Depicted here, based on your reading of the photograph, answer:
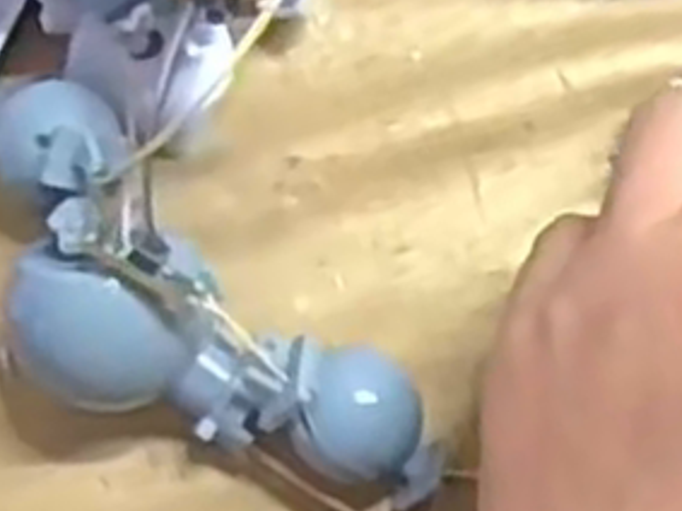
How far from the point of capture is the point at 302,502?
315mm

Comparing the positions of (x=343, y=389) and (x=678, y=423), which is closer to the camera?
(x=678, y=423)

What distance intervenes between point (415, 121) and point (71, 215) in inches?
2.88

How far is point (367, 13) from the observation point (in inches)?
13.47

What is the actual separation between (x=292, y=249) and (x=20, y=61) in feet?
0.222

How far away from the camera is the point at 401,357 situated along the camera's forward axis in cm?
32.5

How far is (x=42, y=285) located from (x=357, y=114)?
7.4 cm

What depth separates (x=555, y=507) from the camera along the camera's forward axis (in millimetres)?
236

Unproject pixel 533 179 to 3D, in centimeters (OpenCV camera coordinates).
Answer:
(3.8, -1.5, 33.0)

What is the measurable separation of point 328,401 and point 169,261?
38 millimetres

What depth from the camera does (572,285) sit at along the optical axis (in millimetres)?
254

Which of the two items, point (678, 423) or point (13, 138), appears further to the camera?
point (13, 138)

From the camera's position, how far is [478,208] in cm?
33.0

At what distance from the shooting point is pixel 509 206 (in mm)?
329

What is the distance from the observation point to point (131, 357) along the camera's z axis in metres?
0.307

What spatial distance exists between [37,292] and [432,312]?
7.6cm

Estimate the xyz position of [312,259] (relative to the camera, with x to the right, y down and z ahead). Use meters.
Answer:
(-0.006, 0.001, 0.330)

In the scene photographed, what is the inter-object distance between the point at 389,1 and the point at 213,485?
103mm

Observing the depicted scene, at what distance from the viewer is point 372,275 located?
0.329 metres

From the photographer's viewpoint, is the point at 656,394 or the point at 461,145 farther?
the point at 461,145

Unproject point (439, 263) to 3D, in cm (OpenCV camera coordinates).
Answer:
(1.9, 0.2, 32.9)
